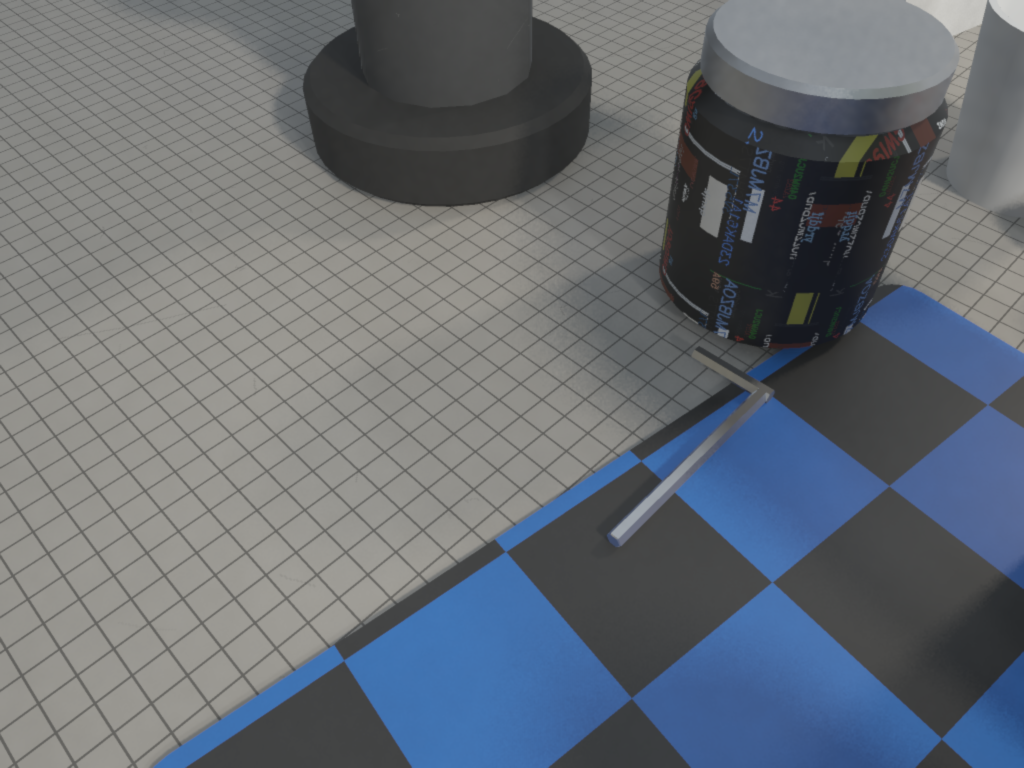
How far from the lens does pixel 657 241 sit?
1.147 feet

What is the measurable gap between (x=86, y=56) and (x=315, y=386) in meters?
0.313

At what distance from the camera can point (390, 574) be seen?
0.803 feet

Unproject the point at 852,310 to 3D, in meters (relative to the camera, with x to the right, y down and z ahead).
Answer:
(0.121, -0.026, 0.290)

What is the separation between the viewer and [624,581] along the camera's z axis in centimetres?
24.0

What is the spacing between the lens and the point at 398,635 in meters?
0.230

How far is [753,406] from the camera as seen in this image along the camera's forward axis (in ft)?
0.915

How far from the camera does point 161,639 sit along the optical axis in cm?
23.2

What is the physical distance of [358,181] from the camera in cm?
36.9

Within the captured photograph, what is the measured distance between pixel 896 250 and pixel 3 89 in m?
0.466

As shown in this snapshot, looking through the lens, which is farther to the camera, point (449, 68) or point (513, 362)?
point (449, 68)

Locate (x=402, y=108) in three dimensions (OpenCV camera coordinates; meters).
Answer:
(-0.048, -0.122, 0.359)

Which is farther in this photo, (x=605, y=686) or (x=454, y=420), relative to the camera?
(x=454, y=420)

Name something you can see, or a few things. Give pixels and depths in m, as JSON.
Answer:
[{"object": "hex key", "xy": [701, 450], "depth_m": 0.266}]

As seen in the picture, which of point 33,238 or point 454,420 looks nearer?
point 454,420

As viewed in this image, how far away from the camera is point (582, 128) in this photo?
0.382 metres

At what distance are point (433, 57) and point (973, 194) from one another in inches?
9.66

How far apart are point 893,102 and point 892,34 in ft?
0.115
